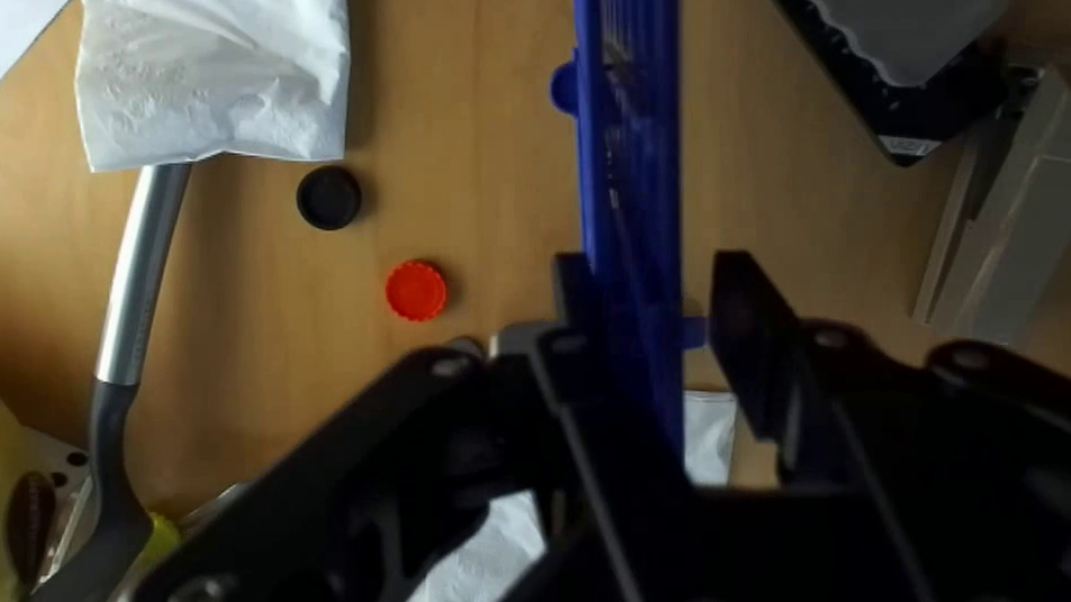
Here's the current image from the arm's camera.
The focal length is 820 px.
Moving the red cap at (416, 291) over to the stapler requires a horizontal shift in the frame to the right.
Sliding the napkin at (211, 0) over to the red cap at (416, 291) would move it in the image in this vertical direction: down.
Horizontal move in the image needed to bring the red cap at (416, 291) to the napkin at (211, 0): left.
